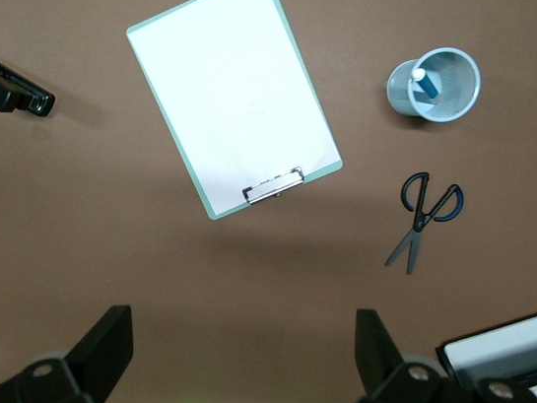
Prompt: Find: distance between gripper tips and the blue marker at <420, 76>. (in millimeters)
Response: The blue marker at <420, 76> is 384 millimeters away.

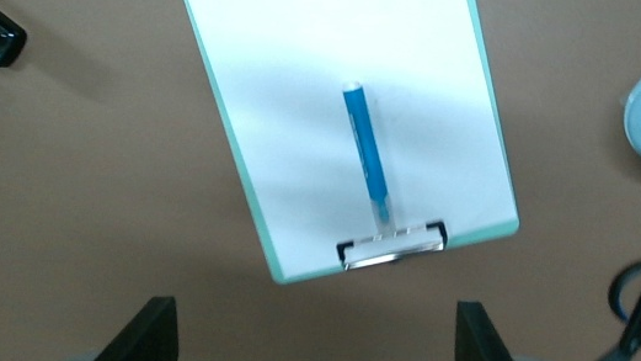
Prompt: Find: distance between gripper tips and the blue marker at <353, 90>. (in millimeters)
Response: The blue marker at <353, 90> is 235 millimeters away.

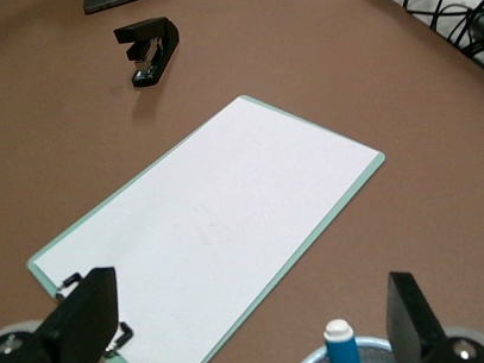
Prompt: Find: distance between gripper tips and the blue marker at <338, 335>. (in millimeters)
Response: The blue marker at <338, 335> is 94 millimeters away.

